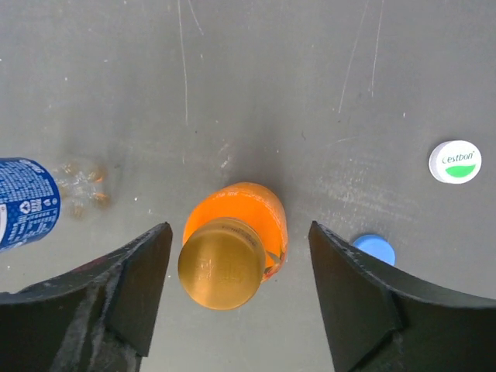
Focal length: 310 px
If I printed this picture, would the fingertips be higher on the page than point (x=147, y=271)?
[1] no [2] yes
[2] yes

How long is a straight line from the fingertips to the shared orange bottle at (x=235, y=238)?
1.6 centimeters

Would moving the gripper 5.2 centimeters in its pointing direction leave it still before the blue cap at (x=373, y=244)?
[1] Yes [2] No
[2] No

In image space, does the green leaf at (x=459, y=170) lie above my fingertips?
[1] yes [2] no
[1] yes

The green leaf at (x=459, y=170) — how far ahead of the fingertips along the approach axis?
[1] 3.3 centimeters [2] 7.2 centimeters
[2] 7.2 centimeters

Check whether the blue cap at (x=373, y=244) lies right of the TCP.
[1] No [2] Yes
[2] Yes

